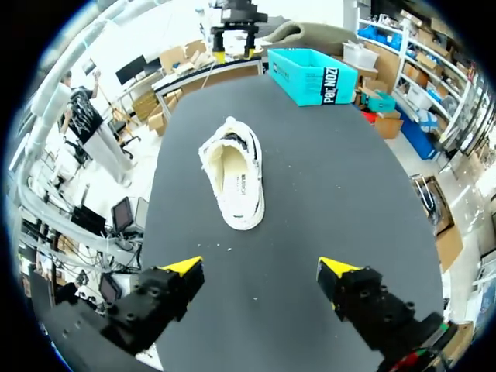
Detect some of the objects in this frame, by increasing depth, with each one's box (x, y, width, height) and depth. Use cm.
- white shoe: [199, 117, 65, 113], 31.2 cm
- blue plastic bin: [268, 49, 89, 57], 36.3 cm

